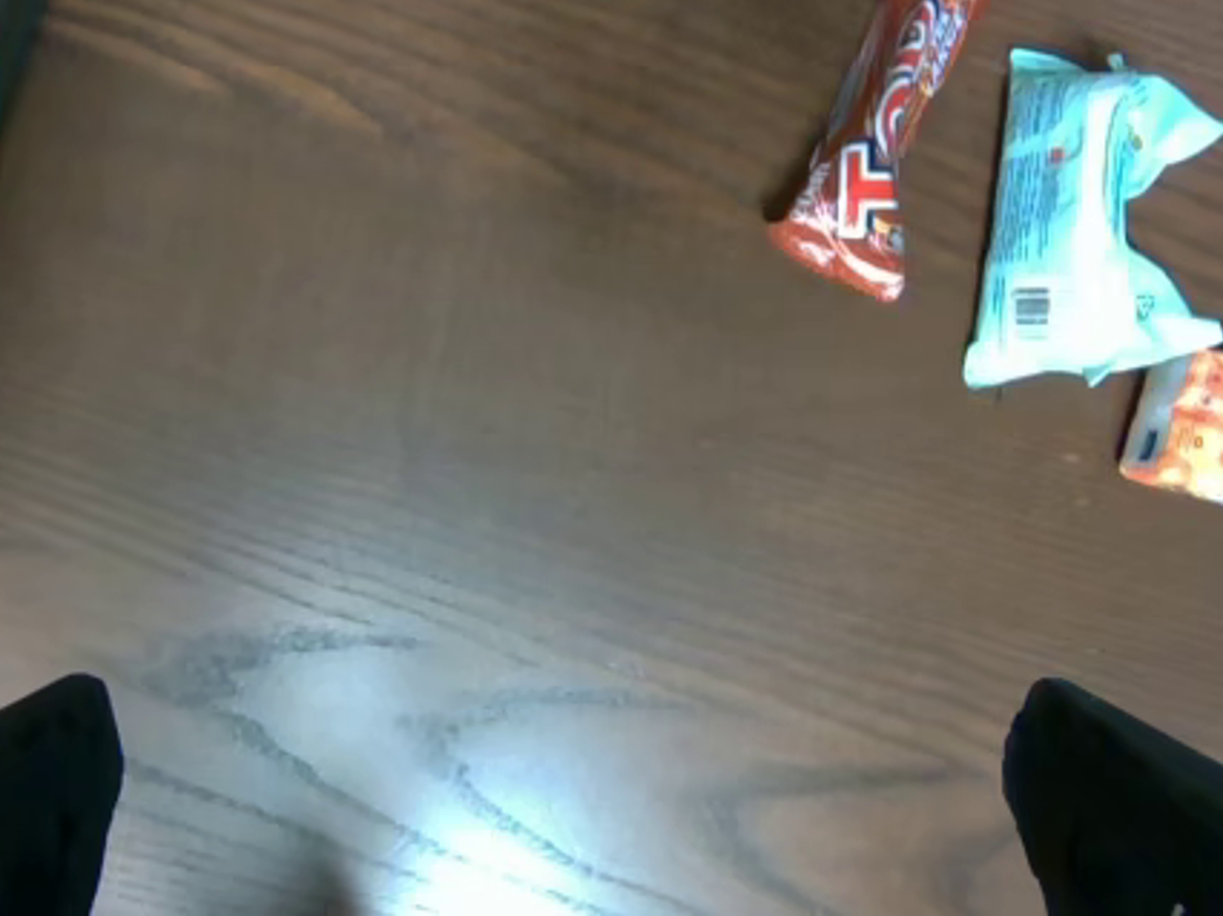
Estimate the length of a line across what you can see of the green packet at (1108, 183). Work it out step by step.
Actual span: about 11.1 cm
Opposite edges: (1090, 380), (1120, 63)
Span in the image = sqrt((1120 - 1090)^2 + (380 - 63)^2) = 318 px
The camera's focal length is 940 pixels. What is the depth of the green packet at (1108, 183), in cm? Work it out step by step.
Depth = focal length * actual span / span in the image = 940 * 11.1 / 318 = 32.8 cm
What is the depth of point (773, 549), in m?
0.36
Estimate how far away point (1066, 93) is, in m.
0.33
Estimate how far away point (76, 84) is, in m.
0.35
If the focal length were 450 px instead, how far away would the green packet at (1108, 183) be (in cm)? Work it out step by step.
Depth = focal length * actual span / span in the image = 450 * 11.1 / 318 = 15.7 cm
